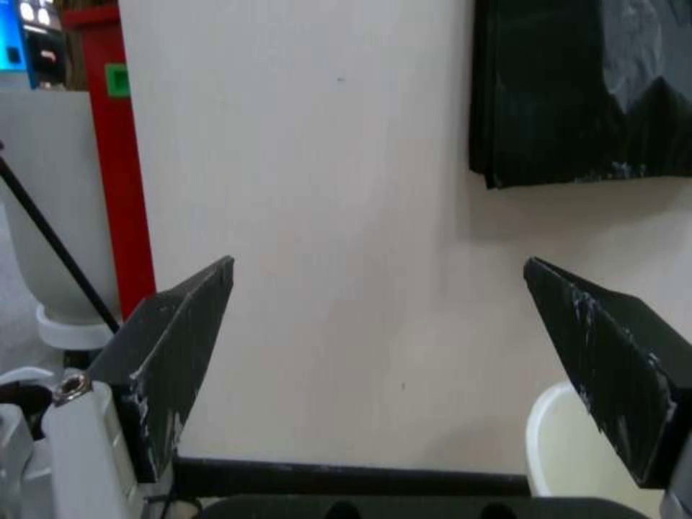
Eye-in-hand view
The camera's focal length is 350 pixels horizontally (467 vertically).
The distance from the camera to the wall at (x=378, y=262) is 48 cm.
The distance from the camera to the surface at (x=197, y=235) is 49 cm.
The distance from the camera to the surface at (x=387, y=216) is 46 cm.
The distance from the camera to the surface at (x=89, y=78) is 58 cm.
